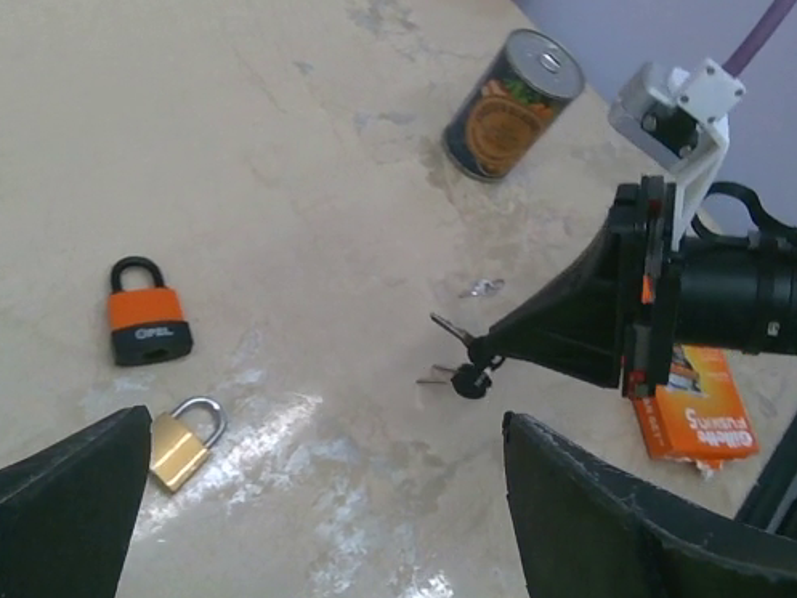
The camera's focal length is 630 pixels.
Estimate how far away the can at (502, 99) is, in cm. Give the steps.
Actual span ≈ 6.6 cm
Edge pixels: (480, 80), (539, 133)
Span in pixels = sqrt((539 - 480)^2 + (133 - 80)^2) = 79 px
Depth = focal length * actual span / span in pixels = 630 * 6.6 / 79 = 52.6 cm
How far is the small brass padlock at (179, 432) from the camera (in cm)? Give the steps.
Actual span ≈ 3.6 cm
Edge pixels: (162, 415), (206, 459)
Span in pixels = sqrt((206 - 162)^2 + (459 - 415)^2) = 62 px
Depth = focal length * actual span / span in pixels = 630 * 3.6 / 62 = 36.6 cm
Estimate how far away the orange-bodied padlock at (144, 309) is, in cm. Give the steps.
Actual span ≈ 4.0 cm
Edge pixels: (109, 314), (179, 305)
Span in pixels = sqrt((179 - 109)^2 + (314 - 305)^2) = 71 px
Depth = focal length * actual span / span in pixels = 630 * 4.0 / 71 = 35.5 cm
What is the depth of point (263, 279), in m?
0.438
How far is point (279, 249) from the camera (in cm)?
45.4
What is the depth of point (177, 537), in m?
0.342
